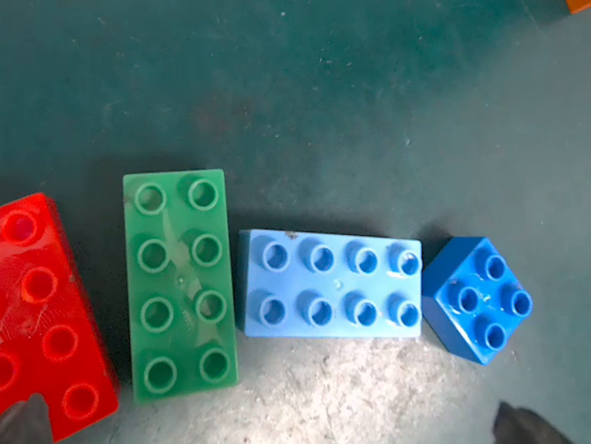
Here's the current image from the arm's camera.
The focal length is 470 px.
the red brick near 21,312/the dark blue square brick near 477,298 farther from lens: dark blue square brick
grip width for the green brick near 179,283 (centimetres): 3.1
dist the red brick near 21,312 to the light blue brick near 332,283 (centimetres): 9.3
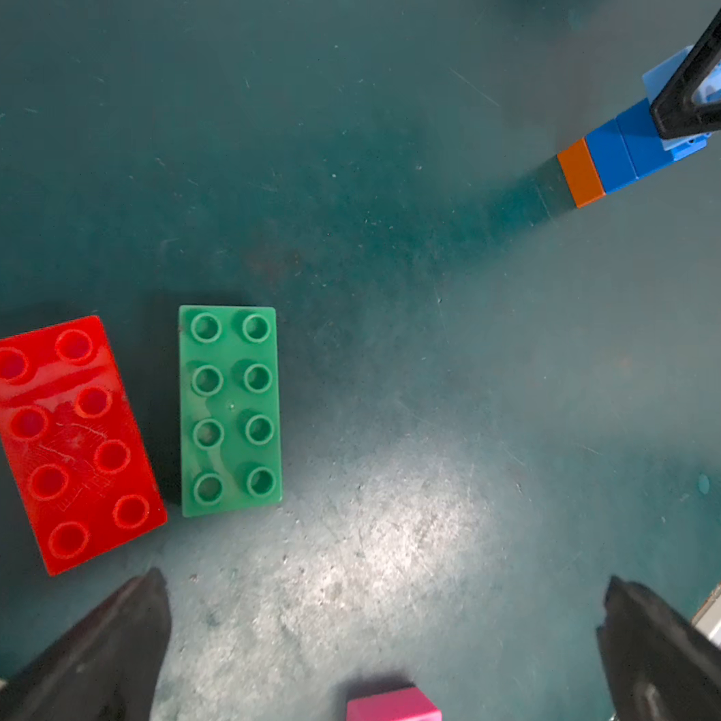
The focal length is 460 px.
dist the green brick near 230,410 to the red brick near 67,442 (centimetres): 4.5
